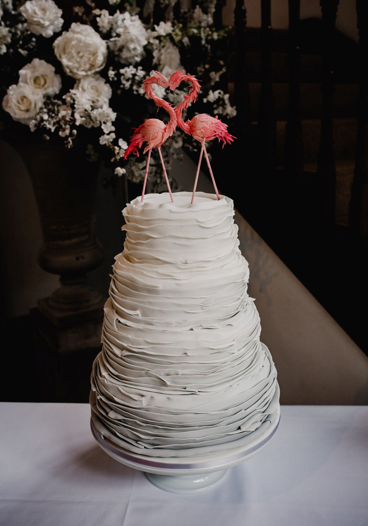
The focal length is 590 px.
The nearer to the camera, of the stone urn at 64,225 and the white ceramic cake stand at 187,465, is the white ceramic cake stand.
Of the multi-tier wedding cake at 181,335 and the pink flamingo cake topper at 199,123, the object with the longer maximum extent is the multi-tier wedding cake.
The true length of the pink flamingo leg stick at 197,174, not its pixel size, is 9 cm.
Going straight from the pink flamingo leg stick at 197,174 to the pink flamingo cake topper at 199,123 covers 7 cm.
